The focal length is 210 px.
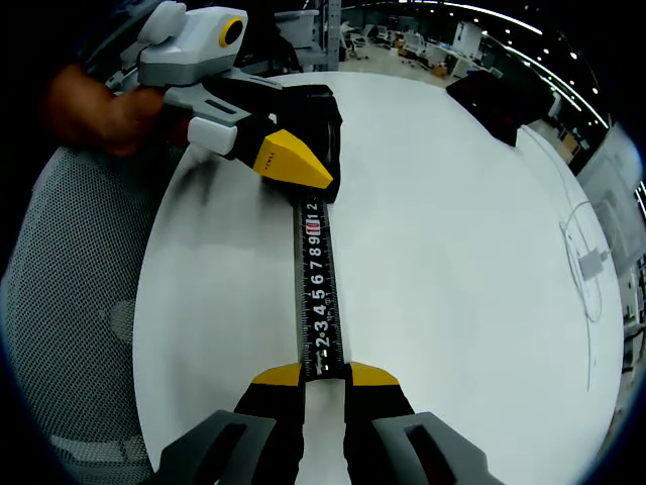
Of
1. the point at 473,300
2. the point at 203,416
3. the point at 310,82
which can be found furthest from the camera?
the point at 310,82

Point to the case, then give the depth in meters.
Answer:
(308,121), 0.133 meters

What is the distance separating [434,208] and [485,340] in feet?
0.402

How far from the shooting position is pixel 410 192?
180mm

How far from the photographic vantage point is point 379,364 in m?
0.125

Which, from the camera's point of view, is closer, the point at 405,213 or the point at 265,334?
the point at 265,334

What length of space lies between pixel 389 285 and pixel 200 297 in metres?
0.142

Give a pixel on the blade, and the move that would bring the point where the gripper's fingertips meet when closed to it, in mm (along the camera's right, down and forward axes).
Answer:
[320, 293], offset (-7, -40, -1)

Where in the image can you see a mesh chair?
[71, 304]

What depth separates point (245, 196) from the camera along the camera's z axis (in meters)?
0.179

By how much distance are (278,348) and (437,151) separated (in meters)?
0.259

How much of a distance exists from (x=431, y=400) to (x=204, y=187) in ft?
0.899

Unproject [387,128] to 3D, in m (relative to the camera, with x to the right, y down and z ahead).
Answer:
(0.074, -0.155, 0.220)

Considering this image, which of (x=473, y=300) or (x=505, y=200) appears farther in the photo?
(x=505, y=200)

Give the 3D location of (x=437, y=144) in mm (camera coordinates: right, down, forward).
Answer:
(137, -137, 211)

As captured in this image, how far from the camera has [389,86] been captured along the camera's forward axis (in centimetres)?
29.1

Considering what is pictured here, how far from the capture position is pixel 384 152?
7.91 inches

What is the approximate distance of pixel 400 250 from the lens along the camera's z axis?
0.516 ft

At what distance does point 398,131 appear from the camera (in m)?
0.218

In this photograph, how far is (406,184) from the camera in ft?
0.601
